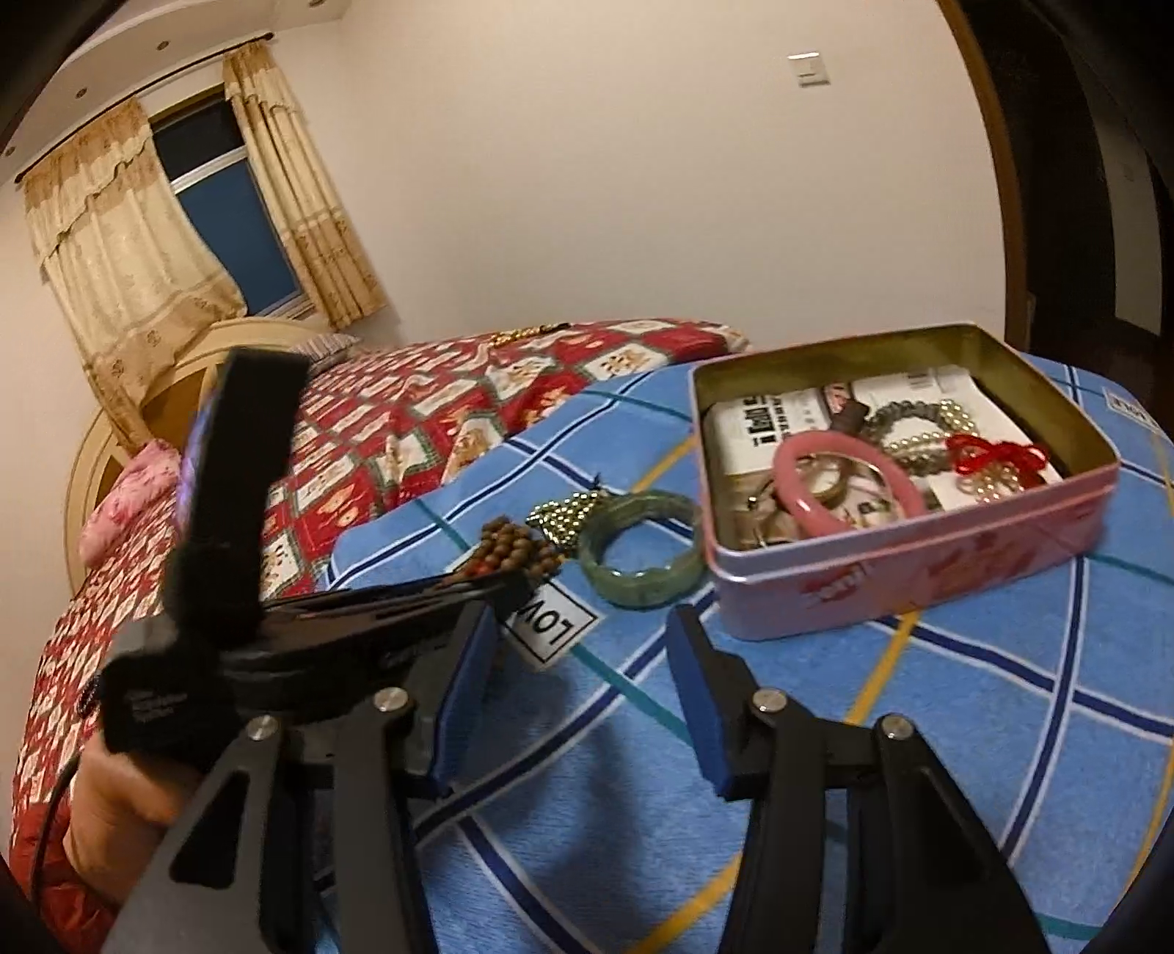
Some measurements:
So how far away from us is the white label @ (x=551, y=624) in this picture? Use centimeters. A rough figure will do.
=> I'd say 20cm.
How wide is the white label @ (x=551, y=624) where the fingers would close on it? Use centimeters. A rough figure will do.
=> Maybe 3cm.
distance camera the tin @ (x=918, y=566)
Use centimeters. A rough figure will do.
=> Depth: 12cm.
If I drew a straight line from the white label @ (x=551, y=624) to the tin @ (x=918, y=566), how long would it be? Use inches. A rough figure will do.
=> Just about 6in.
